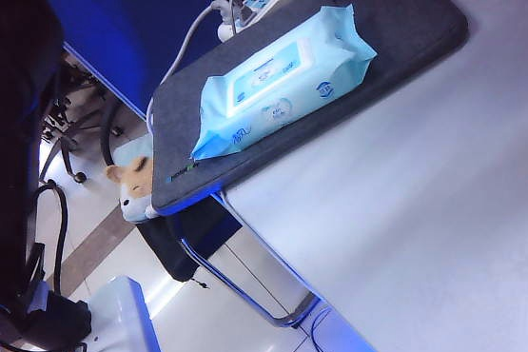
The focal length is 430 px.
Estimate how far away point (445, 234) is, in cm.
34.2
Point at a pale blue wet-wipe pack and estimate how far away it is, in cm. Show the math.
Position in the image: (318, 62)
Opposite edges: (200, 133), (358, 35)
Size in pixels = sqrt((358 - 200)^2 + (133 - 35)^2) = 186 px
Actual size ≈ 20.7 cm
Depth = focal length * actual size / size in pixels = 430 * 20.7 / 186 = 47.9 cm
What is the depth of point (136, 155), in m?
1.19
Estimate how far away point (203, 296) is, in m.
1.61
